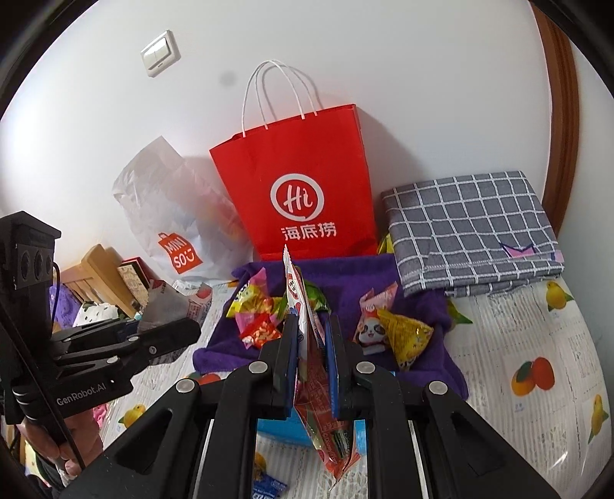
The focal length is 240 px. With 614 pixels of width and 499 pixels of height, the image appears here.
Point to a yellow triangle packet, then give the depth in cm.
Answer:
(406, 334), 23.3 cm

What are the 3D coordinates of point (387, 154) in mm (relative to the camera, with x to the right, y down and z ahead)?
(141, -201, 397)

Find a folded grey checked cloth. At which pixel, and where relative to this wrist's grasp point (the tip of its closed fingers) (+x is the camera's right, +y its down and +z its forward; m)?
[467,227], offset (0.273, -0.097, 0.219)

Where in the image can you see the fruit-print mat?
(537,345)

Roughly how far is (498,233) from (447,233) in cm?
10.9

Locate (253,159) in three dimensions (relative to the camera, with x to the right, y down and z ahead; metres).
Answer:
(-0.087, -0.153, 0.322)

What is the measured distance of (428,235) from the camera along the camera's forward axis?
0.36 metres

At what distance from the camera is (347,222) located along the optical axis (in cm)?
37.5

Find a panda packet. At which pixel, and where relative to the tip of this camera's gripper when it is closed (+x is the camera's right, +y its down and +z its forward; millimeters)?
[370, 326], offset (70, 43, 147)

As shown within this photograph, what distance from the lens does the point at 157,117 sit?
364 mm

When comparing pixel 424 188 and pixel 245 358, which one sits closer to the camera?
pixel 245 358

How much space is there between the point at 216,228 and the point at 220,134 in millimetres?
191

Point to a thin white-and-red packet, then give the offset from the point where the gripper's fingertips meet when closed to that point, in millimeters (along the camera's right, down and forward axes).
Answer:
[295, 284], offset (-10, -24, -4)

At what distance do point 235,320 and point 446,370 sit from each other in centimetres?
32.4

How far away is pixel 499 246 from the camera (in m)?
0.31

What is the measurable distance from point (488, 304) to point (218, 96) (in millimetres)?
592

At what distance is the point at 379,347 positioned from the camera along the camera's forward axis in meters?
0.28

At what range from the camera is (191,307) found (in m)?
0.15

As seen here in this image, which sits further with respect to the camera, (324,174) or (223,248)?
(223,248)

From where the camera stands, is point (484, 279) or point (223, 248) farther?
point (223, 248)

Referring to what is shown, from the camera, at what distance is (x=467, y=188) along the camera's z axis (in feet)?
1.23

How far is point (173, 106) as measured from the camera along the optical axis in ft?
1.14
